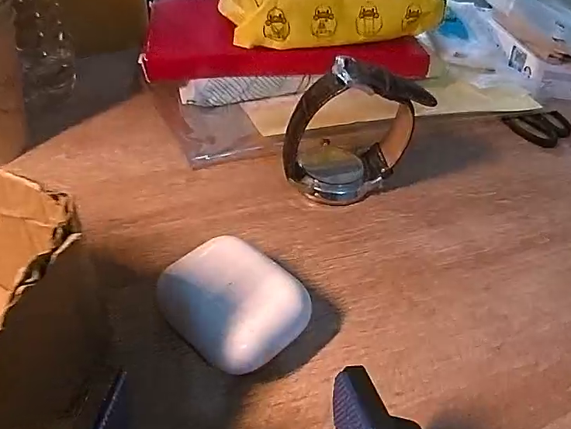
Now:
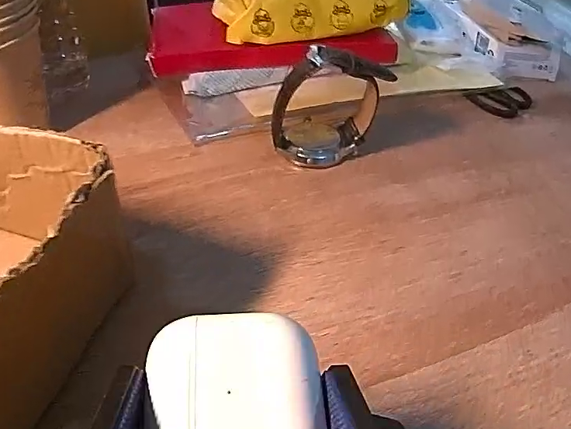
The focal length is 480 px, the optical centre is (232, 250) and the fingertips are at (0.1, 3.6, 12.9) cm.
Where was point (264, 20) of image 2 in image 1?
[279, 21]
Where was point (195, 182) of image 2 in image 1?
[193, 217]
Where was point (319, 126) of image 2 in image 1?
[339, 150]
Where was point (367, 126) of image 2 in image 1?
[397, 156]
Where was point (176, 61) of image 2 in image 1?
[174, 64]
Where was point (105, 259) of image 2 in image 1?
[73, 334]
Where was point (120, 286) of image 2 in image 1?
[97, 357]
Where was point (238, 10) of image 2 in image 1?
[249, 8]
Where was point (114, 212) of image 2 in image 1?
[82, 279]
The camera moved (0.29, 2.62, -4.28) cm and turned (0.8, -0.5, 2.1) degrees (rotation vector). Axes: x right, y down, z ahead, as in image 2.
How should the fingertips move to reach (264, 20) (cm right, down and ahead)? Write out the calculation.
Match in image 1: (279, 21)
Lens distortion: significant, but it mostly cancels in the depth
With the camera's turn undone = (279, 21) rotated by (-0.8, 0.5, -2.1) degrees = (275, 27)
Shift in x = 275 - 264 = 11 px
Pixels from centre = 275 - 232 = 43 px
Depth = (focal length · move right - pixels from centre · move ahead) / shift = (480 · 0.29 - 43 · (-4.28)) / 11 = (139.2 - (-184.04)) / 11 = 323.24 / 11 = 29.4 cm
Right of the camera ≈ 2.2 cm
Down from the camera ≈ -15.4 cm
Offset = (right, down, depth) - fingertips = (2.2, -15.4, 29.4) - (0.1, 3.6, 12.9) = (2.1, -19.0, 16.5) cm
Is that point where the fingertips would close? no
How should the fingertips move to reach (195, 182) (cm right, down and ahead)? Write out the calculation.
Match in image 1: (193, 217)
Lens distortion: small
With the camera's turn undone = (193, 217) rotated by (-0.8, 0.5, -2.1) degrees = (196, 225)
Shift in y = 225 - 182 = 43 px
Pixels from centre = 225 - 250 = -25 px
Depth = (focal length · move down - pixels from centre · move ahead) / shift = (480 · 2.62 - (-25) · (-4.28)) / 43 = (1257.6 - 107) / 43 = 1150.6 / 43 = 26.8 cm
Right of the camera = (x - centre x) · depth / focal length = (195 - 232) · 26.8 / 480 = -2.1 cm
Down from the camera = (y - centre y) · depth / focal length = (182 - 250) · 26.8 / 480 = -3.8 cm
Offset = (right, down, depth) - fingertips = (-2.1, -3.8, 26.8) - (0.1, 3.6, 12.9) = (-2.2, -7.4, 13.9) cm
Is that point where the fingertips would close? no
